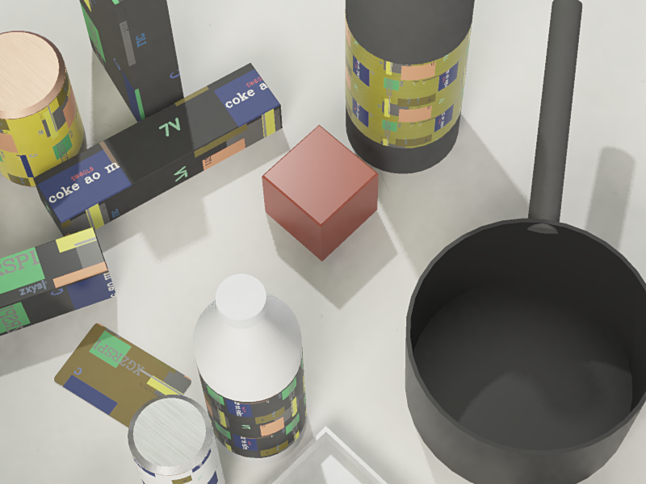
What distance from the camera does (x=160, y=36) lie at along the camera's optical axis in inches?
44.94

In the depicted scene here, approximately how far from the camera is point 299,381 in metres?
1.037

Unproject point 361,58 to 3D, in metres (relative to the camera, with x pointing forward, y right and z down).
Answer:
(1.102, 0.026, -0.127)

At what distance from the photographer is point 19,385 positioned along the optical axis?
45.27 inches

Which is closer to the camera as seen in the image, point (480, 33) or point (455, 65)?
point (455, 65)

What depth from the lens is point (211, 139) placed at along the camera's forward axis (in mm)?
1195

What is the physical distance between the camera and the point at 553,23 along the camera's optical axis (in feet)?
3.737

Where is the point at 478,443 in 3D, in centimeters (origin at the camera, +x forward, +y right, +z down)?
(103.2, 10.0, 13.0)

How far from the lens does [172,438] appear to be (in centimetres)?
99.0

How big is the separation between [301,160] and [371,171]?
52 millimetres

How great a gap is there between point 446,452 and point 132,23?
36.7 centimetres

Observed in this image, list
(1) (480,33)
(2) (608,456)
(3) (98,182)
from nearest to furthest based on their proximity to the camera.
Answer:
(2) (608,456), (3) (98,182), (1) (480,33)

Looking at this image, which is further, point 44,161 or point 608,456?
point 44,161

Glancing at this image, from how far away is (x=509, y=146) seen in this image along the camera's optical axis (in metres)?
1.230

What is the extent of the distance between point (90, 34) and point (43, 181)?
136 millimetres

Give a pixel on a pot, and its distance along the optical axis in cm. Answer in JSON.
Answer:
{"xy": [530, 326], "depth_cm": 116.0}

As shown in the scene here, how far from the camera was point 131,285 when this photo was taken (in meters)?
1.184

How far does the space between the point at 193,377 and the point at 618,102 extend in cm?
39.6

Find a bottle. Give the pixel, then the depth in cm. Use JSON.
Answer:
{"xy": [251, 371], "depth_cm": 97.9}
